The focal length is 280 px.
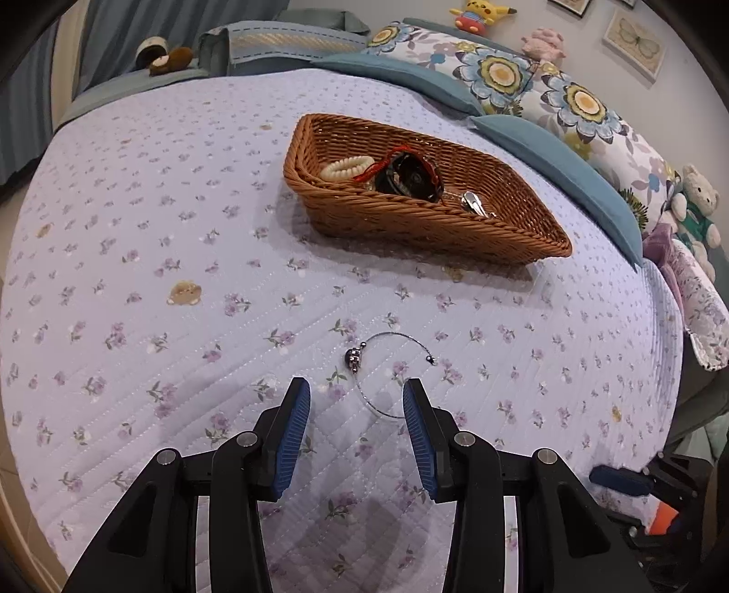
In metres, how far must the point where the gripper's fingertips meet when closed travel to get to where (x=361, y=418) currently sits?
0.023

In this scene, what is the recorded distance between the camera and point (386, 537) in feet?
0.338

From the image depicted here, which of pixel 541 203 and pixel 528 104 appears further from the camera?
pixel 528 104

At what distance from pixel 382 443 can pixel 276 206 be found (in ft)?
0.669

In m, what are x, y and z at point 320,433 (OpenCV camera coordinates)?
(-0.019, 0.060, 0.129)

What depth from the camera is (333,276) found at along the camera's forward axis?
19.5 cm

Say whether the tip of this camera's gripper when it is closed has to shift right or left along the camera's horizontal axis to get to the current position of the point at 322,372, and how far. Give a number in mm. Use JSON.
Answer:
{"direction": "left", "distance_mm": 20}

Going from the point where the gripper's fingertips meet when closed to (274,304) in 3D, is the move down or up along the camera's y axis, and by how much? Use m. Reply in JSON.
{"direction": "up", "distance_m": 0.040}

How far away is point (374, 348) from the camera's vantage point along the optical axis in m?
0.168

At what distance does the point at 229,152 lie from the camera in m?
0.275

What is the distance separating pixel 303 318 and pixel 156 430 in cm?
10.7

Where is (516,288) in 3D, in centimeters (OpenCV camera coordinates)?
(16.2, -2.5, 25.6)

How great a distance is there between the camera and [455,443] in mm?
76

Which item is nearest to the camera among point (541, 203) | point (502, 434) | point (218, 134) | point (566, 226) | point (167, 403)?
point (167, 403)

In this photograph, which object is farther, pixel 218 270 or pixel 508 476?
pixel 218 270

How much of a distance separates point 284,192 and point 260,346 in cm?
16.6

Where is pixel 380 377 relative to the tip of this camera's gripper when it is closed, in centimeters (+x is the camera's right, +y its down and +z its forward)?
(1.2, 0.2, 2.7)

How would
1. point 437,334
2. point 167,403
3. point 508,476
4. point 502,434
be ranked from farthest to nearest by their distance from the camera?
1. point 437,334
2. point 502,434
3. point 167,403
4. point 508,476

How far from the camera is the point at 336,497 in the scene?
11.1cm

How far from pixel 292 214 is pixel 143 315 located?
0.478 feet

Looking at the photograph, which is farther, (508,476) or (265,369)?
(265,369)

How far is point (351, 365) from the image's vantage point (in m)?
0.155

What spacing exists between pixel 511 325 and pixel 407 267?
0.106 m

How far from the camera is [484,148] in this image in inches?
22.26

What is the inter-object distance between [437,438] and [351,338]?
0.316 feet

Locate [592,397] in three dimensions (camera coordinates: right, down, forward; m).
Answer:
(0.225, 0.081, 0.191)

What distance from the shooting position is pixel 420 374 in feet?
0.545
